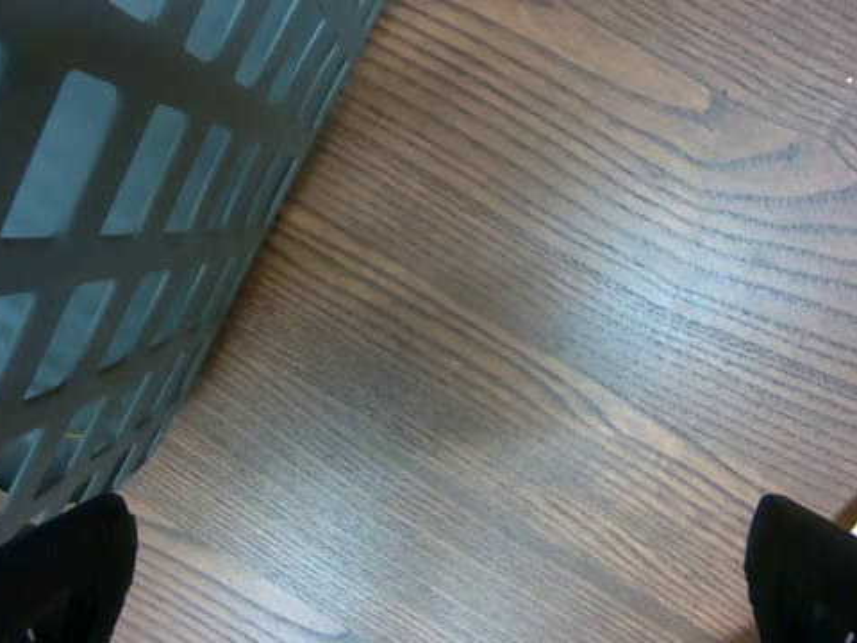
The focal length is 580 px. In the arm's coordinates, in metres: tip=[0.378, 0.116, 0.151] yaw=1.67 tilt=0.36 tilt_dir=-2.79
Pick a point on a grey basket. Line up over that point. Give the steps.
Grey basket: pixel (4, 374)
Spot straight below the gripper: (465, 362)
Gap right in the picture ≈ -0.075 m
Gap up in the picture ≈ 0.024 m (measured parallel to the ground, though from here the point appears below the landing spot)
Picture right, in the arm's axes = (cos(yaw), sin(yaw)) = (cos(1.67), sin(1.67)) = (-0.099, 0.995)
Picture up, in the arm's axes = (-sin(yaw), cos(yaw)) = (-0.995, -0.099)
Move = gap right × picture right + gap up × picture up = -0.075 × (-0.099, 0.995) + 0.024 × (-0.995, -0.099) = (-0.016, -0.077) m
Goal = tip + move = (0.378, 0.116) + (-0.016, -0.077) = (0.362, 0.039) m
Distance to move = √((-0.016)² + (-0.077)²) = 0.079 m
Lined up to begin with (within 0.02 m)? 0.079 ≥ 0.02, so no
